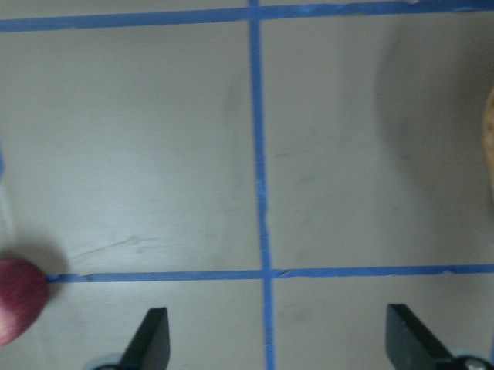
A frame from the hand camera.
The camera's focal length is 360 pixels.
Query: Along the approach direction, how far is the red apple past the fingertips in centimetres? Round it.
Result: approx. 16 cm
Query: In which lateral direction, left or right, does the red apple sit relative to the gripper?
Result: left
